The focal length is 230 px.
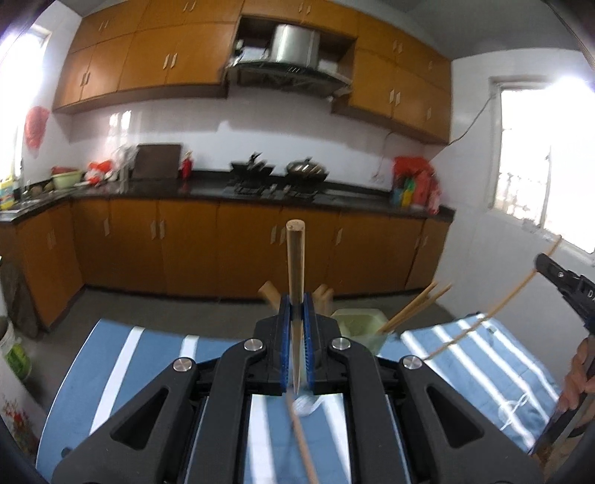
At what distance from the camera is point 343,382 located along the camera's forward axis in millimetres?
67

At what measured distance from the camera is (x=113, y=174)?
1397 mm

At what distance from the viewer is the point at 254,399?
318mm

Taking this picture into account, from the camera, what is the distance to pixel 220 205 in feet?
4.199

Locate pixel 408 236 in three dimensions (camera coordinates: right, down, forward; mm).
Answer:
(895, -38, 1687)

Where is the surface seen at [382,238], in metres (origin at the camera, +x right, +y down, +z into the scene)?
(0.635, -0.022, 1.629)

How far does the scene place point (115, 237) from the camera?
1.162 m

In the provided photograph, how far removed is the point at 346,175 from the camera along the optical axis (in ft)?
6.525

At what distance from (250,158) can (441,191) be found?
1.783 m

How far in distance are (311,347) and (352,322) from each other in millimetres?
322

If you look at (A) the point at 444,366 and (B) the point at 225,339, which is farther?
(B) the point at 225,339

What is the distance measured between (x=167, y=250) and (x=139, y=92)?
3.961 feet

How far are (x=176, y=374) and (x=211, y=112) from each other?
195.0 cm

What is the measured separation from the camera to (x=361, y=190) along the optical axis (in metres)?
2.057

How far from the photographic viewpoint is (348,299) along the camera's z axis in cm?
181.3

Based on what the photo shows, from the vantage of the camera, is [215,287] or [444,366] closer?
[444,366]

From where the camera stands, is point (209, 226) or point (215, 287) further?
point (215, 287)

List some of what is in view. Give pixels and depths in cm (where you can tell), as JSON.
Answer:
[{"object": "window", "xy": [539, 175]}, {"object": "wooden chopstick", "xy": [295, 261]}, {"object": "pale green slotted holder", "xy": [359, 329], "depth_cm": 38.1}]
